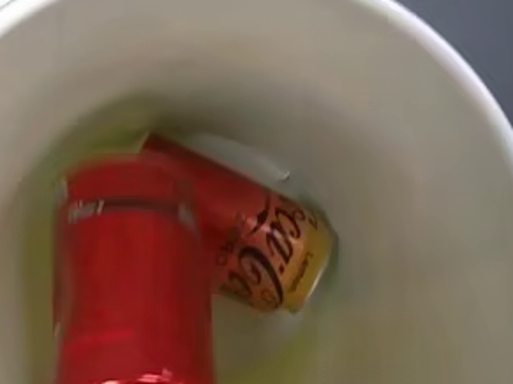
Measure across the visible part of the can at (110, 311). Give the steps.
Real size ≈ 6.7 cm
Edges: (54, 310), (211, 314)
Apparent size = √((211 - 54)² + (314 - 310)²) = 157 px
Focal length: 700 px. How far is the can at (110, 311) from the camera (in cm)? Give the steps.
Depth = focal length × real size / apparent size = 700 × 6.7 / 157 = 29.9 cm
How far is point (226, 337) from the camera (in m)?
0.419
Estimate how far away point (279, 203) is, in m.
0.384
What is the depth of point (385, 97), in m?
0.250
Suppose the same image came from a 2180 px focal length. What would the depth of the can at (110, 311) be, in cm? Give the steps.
Depth = focal length × real size / apparent size = 2180 × 6.7 / 157 = 93.0 cm
